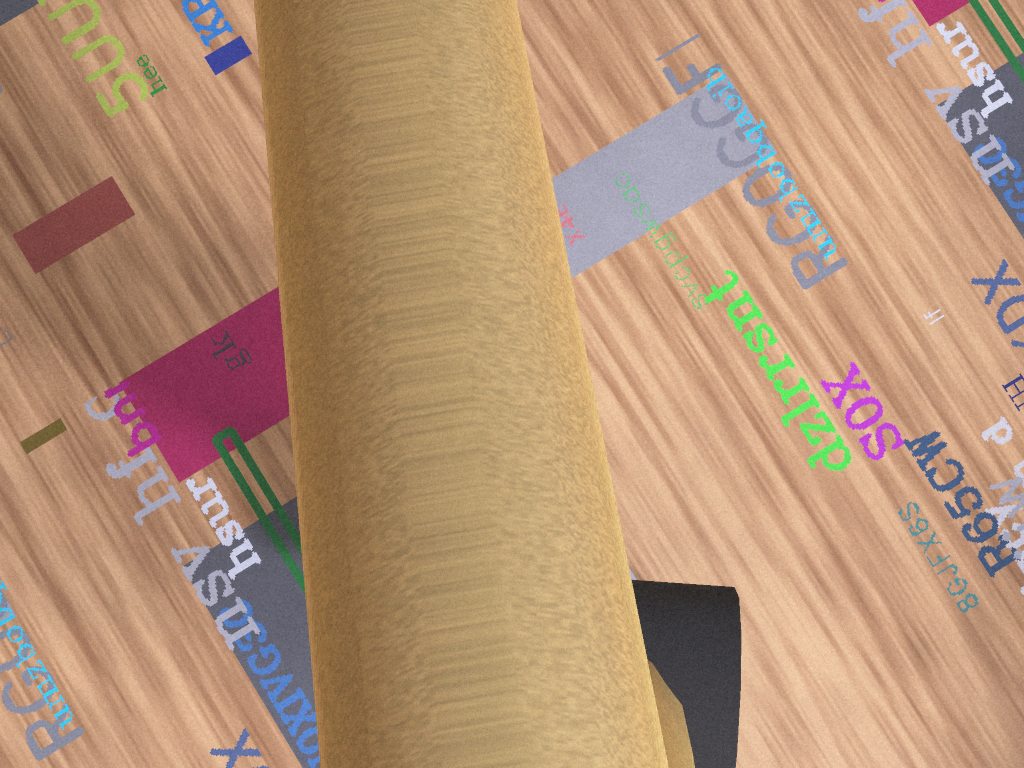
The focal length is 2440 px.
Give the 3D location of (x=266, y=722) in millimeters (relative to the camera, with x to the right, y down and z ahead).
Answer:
(-76, 104, 751)

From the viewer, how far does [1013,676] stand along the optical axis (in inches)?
29.67

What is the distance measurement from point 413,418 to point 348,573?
0.086 ft

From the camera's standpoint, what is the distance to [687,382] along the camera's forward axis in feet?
2.515

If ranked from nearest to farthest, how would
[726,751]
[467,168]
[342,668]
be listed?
[342,668]
[467,168]
[726,751]

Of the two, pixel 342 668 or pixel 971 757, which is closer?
pixel 342 668

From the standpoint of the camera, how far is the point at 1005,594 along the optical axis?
0.757m

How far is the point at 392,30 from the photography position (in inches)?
16.52

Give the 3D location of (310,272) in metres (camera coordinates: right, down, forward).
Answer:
(-0.033, -0.018, 0.394)

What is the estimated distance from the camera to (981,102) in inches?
30.69

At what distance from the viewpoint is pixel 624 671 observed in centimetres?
34.2

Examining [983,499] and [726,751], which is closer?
[726,751]

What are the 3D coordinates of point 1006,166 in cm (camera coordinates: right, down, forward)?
(15.8, -6.9, 77.7)

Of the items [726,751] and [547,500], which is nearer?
[547,500]

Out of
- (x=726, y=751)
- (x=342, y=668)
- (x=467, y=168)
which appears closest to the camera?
(x=342, y=668)

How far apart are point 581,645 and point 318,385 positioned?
0.068 metres

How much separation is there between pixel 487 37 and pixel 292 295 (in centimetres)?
6.4

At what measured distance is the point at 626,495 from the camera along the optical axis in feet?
2.498

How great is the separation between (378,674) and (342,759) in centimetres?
1.3

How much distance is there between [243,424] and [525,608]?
0.435m

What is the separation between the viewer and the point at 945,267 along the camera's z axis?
0.772 m

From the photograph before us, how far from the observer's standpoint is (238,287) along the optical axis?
2.528 feet

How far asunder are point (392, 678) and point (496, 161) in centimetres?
10.4
